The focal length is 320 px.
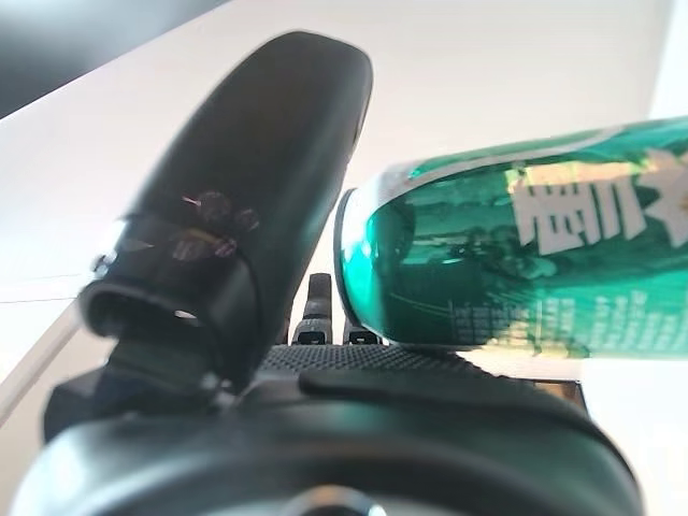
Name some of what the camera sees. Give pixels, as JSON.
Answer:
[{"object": "can", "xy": [517, 258]}]

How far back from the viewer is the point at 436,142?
0.893ft

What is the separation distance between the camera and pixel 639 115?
219mm

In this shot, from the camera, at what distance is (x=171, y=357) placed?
0.052 meters
